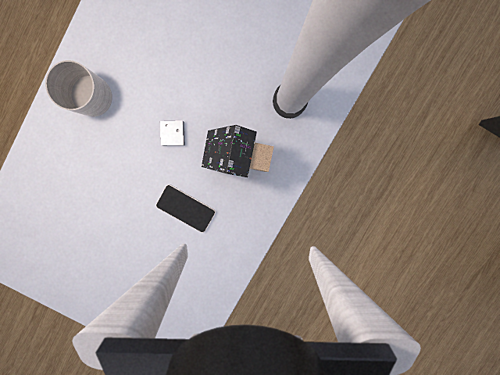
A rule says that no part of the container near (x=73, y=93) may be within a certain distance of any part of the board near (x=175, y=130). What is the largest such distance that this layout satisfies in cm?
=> 13.9 centimetres
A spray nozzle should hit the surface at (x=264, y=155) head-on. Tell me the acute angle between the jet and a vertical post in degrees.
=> 0 degrees
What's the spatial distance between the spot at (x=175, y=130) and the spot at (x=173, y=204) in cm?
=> 19.5 centimetres
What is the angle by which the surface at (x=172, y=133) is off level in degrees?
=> 2 degrees
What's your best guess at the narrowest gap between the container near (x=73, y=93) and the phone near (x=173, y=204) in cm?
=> 24.9 centimetres
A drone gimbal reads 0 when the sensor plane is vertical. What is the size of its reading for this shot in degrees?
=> 86 degrees
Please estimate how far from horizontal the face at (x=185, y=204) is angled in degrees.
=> 0 degrees
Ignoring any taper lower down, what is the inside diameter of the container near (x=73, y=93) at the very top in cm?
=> 10.5 centimetres
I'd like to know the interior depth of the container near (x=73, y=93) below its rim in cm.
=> 6.3 centimetres
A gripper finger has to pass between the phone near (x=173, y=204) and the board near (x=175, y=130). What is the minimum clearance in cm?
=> 10.4 centimetres
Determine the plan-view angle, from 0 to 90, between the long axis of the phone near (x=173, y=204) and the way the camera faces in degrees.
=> 56 degrees
